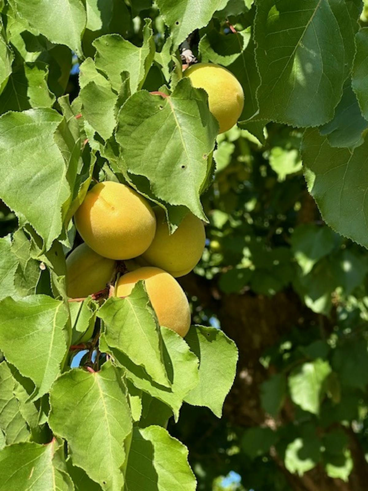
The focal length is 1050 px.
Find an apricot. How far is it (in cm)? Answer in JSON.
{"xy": [115, 221], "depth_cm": 59.3}
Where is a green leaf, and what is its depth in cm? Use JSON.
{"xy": [169, 142], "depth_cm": 60.9}
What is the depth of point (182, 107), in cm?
61.3
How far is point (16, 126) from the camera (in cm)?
62.6
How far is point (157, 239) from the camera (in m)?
0.62
